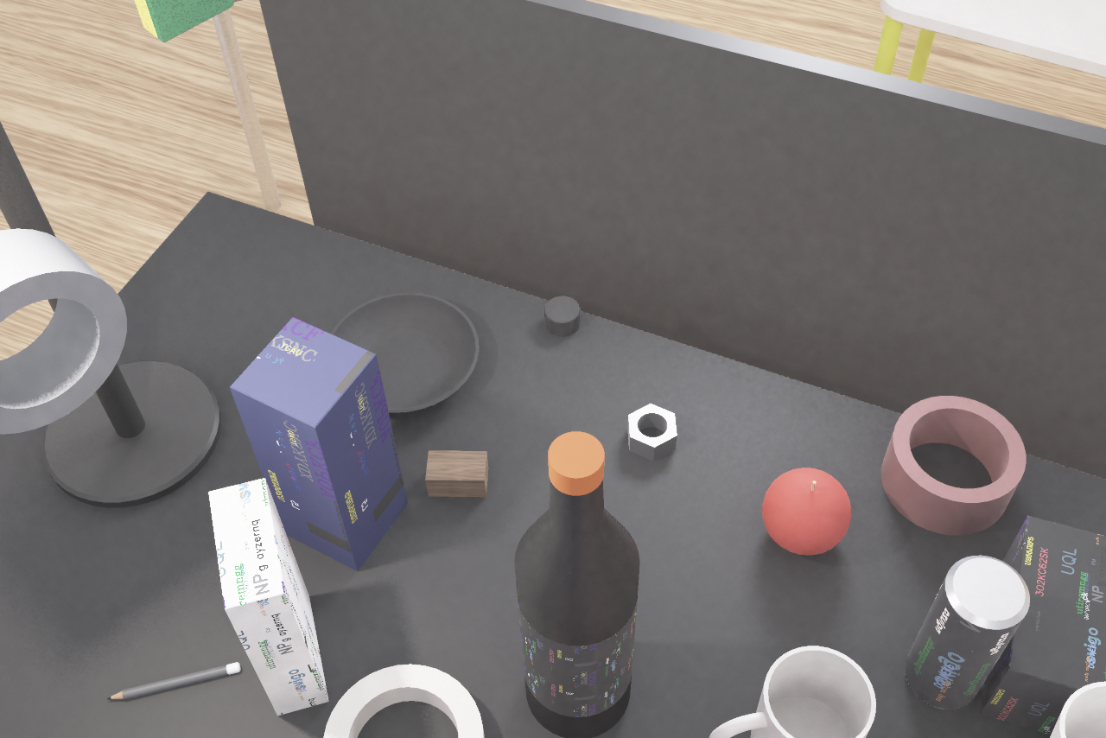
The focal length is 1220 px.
the pen at x=177, y=682 depth from viewpoint = 34.9 inches.
depth reading for the cylinder at x=562, y=316 = 42.4 inches.
the box at x=323, y=441 camera distance = 32.0 inches.
camera distance difference the spot at pixel x=906, y=467 vs the bottle at x=577, y=598 = 9.2 inches.
